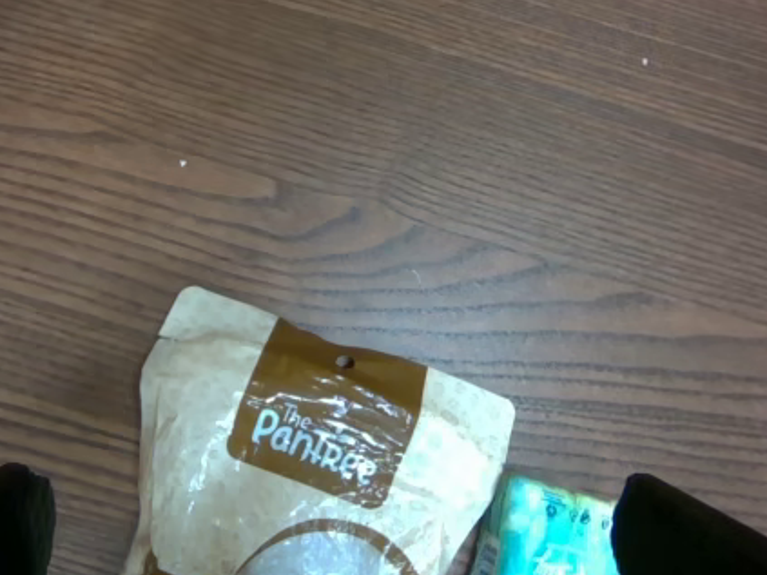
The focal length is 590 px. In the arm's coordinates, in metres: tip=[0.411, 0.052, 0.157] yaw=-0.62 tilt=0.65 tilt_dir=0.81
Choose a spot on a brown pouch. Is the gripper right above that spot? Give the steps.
Brown pouch: pixel (310, 472)
Where the gripper would land: (289, 442)
Offset right in the picture ~ 0.009 m
Offset up in the picture ~ -0.012 m
Picture right, in the arm's axes = (cos(yaw), sin(yaw)) = (cos(-0.62), sin(-0.62)) = (0.814, -0.581)
Picture up, in the arm's axes = (-sin(yaw), cos(yaw)) = (0.581, 0.814)
Move = offset right * picture right + offset up * picture up = 0.009 * (0.814, -0.581) + (-0.012) * (0.581, 0.814) = (0.000, -0.015) m
Target = tip + move = (0.411, 0.052) + (0.000, -0.015) = (0.411, 0.037) m
Length of the move = sqrt(0.000**2 + (-0.015)**2) = 0.015 m
Lined up (within 0.02 m)? 0.015 < 0.02, so yes
